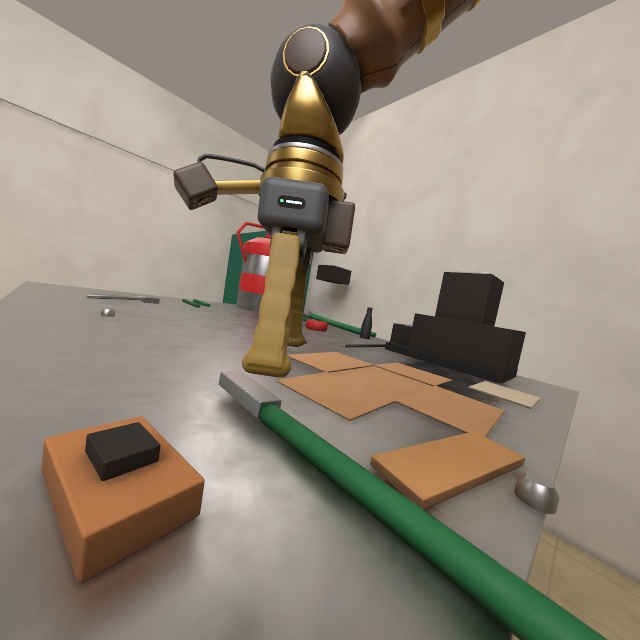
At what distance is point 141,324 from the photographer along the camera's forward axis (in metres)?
0.83

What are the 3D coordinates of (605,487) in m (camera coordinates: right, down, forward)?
(1.294, 0.759, 1.212)

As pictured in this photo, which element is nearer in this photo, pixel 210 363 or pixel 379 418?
pixel 379 418

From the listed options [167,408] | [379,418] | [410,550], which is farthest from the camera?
[379,418]

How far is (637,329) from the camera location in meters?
1.17

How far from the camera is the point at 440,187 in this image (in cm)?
183.8

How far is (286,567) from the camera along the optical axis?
174 millimetres

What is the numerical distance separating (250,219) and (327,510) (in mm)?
3491

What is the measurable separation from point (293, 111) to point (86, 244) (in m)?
2.98

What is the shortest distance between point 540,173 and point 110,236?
3247 mm

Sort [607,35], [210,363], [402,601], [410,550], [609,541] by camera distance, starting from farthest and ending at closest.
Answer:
[607,35]
[609,541]
[210,363]
[410,550]
[402,601]

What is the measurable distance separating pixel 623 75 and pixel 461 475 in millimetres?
2066

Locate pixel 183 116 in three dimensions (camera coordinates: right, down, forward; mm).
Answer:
(-1341, -1999, 2626)

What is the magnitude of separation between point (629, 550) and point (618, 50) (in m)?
2.28

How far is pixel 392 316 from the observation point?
203.8 cm

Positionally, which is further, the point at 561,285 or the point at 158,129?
the point at 158,129

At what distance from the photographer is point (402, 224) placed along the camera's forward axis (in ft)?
6.65

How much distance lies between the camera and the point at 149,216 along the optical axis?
259.8 cm

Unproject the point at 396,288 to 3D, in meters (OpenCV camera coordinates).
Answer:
(0.581, -0.239, 2.029)

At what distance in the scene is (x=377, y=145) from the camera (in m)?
2.24

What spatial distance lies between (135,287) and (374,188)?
7.962 feet

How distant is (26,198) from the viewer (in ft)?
6.72
